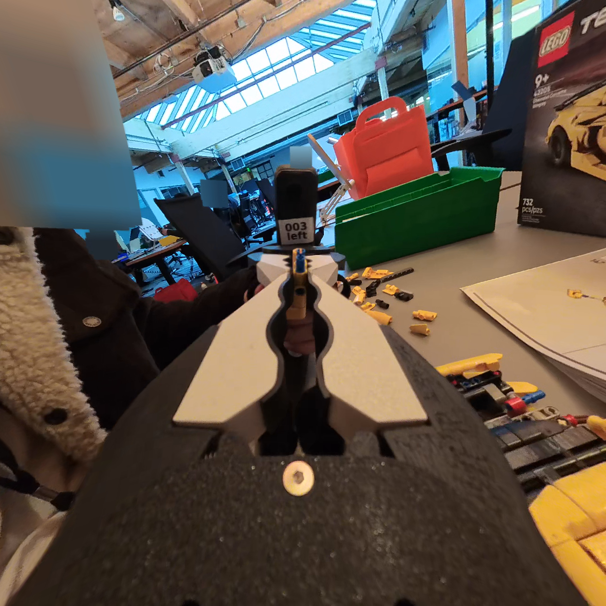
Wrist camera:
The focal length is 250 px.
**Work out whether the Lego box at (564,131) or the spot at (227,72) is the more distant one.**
The spot at (227,72).

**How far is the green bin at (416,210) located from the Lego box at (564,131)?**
19.2 centimetres.

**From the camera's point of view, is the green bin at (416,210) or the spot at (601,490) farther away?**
The green bin at (416,210).

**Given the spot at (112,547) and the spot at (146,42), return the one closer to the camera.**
The spot at (112,547).

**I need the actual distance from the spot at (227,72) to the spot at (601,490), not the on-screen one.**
510.7 centimetres.

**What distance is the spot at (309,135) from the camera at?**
84.0 centimetres.

